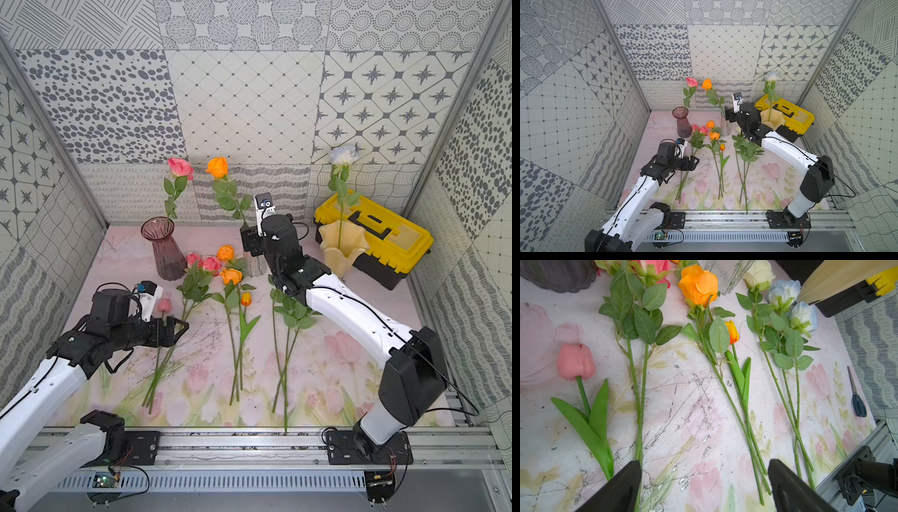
**How deep is the pink rose stems located at (x=639, y=403) relative to the fingertips, in the gripper's pointing direction (inches)?**
Approx. 4.7 inches.

**Check whether the pink rose stems located at (x=639, y=403) lies right of the TCP. Yes or no?**
no

